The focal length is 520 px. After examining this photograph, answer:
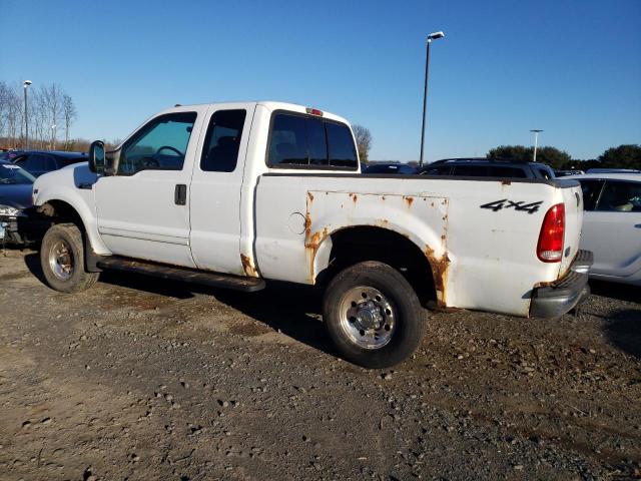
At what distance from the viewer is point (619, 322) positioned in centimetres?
560

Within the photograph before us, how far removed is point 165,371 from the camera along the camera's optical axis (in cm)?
408

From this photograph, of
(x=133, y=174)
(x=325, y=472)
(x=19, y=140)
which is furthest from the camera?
(x=19, y=140)

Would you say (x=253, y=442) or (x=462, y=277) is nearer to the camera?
(x=253, y=442)

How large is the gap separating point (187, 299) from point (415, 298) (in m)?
3.13

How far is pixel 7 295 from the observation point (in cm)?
611

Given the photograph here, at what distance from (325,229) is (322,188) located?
34 cm

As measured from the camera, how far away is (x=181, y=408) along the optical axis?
349 centimetres

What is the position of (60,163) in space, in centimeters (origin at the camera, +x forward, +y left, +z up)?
(1155, 577, 170)

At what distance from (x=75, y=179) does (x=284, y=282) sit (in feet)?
9.55

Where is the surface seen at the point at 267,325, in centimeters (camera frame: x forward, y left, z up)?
(530, 54, -86)

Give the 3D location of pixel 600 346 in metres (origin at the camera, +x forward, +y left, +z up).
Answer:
(4.91, -2.64, -1.00)

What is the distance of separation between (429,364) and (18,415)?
3.05 metres

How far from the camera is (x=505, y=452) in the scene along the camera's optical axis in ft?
10.1

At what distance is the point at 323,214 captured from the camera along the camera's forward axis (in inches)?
167

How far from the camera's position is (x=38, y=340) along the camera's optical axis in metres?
4.67

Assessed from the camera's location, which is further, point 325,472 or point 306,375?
point 306,375

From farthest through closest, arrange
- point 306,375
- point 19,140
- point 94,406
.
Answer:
1. point 19,140
2. point 306,375
3. point 94,406

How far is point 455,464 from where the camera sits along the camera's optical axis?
9.64 feet

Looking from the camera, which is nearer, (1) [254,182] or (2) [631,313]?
(1) [254,182]

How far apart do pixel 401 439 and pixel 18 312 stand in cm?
433

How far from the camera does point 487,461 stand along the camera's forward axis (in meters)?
2.98

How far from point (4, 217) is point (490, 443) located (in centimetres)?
757
